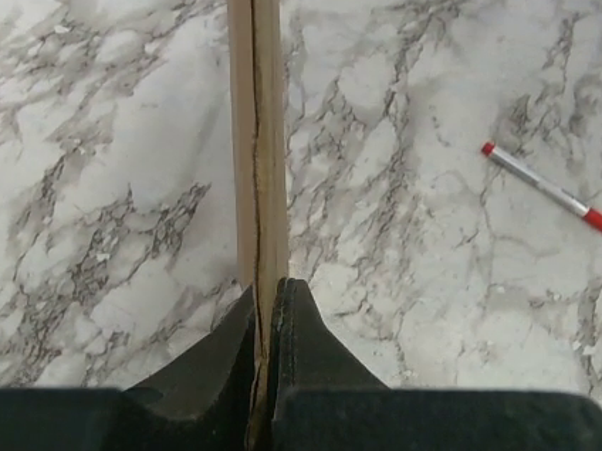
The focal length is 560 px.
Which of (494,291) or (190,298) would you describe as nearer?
(190,298)

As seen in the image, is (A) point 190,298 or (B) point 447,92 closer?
(A) point 190,298

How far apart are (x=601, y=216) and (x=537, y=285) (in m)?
0.089

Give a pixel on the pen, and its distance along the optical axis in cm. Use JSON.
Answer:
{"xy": [554, 192], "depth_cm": 45.8}

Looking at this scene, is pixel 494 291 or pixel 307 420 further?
pixel 494 291

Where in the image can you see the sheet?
[257, 90]

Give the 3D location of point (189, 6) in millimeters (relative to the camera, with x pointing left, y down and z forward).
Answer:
(98, -192, 485)

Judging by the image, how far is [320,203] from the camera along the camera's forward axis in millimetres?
423

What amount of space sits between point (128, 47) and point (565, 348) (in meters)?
0.414

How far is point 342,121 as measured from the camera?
0.460 m

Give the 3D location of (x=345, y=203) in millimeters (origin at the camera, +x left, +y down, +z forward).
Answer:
(-34, -17, 427)

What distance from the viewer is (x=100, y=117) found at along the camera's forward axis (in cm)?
42.3

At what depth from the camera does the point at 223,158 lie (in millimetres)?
425

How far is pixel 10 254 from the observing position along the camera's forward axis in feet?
1.203

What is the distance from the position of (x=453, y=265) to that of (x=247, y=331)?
0.341 metres

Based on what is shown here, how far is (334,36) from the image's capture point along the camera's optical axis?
49.8cm

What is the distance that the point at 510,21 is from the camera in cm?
54.7

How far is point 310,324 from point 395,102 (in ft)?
1.303

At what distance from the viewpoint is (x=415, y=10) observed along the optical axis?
0.531m
